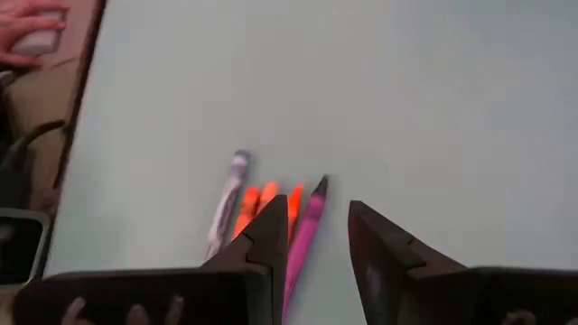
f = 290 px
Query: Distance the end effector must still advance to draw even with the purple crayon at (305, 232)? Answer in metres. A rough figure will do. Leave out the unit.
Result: 0.02
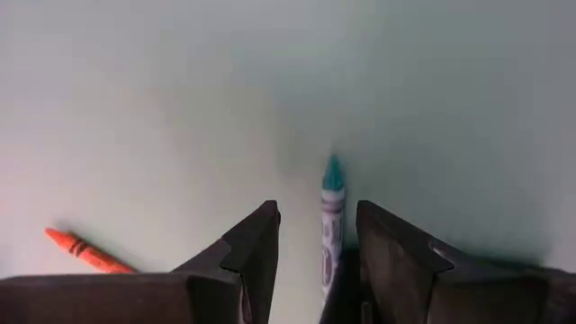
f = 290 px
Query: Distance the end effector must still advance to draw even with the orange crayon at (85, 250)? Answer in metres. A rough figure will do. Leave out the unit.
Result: 0.07
